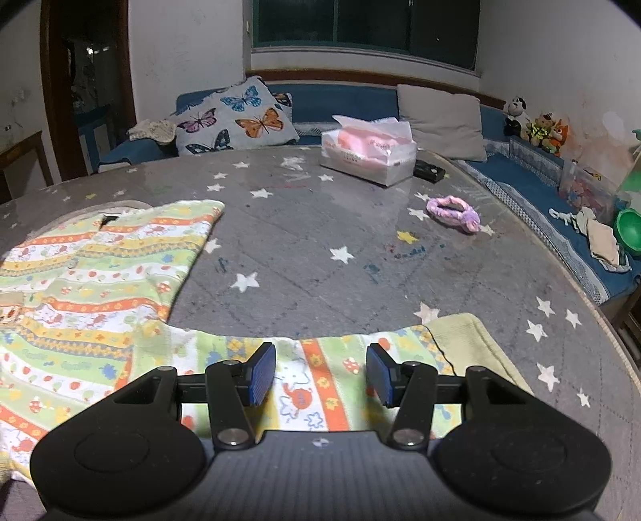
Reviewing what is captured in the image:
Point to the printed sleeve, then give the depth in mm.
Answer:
(320, 377), 169 mm

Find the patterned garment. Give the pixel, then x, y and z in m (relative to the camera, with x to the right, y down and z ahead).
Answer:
(100, 289), at (-0.207, 0.011, 0.226)

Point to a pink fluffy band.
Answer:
[452,211]

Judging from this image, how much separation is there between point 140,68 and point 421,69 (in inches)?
86.27

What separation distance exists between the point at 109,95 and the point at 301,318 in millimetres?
4212

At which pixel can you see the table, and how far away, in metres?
[320,249], 0.278 metres

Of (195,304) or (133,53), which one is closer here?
(195,304)

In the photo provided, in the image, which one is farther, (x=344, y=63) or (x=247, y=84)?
(x=344, y=63)

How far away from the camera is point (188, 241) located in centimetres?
26.7

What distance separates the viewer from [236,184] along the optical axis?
1.286 ft

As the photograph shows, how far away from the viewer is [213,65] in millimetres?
1462

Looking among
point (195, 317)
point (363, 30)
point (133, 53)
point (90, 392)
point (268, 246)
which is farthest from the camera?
point (363, 30)

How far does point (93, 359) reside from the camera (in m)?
0.163

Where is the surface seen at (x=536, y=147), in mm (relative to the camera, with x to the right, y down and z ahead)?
(1454, -873, 1472)

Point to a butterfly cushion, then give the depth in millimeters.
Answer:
[236, 118], 1333 millimeters

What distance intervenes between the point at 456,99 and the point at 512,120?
0.550m

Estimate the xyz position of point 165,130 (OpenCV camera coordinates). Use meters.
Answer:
(-0.822, -0.778, 1.296)

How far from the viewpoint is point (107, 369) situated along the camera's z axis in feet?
0.519

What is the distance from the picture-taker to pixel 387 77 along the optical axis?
1847 mm

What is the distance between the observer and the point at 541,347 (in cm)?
18.9

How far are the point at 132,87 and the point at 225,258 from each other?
207.8 centimetres

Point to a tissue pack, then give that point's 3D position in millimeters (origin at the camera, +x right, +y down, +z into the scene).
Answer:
[369, 154], at (68, -169, 383)
